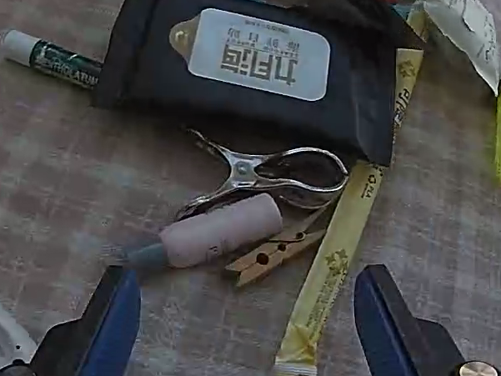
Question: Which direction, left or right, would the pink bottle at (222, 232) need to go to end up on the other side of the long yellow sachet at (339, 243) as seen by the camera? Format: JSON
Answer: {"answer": "right"}

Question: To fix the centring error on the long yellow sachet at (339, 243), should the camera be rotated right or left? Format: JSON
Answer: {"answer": "right"}

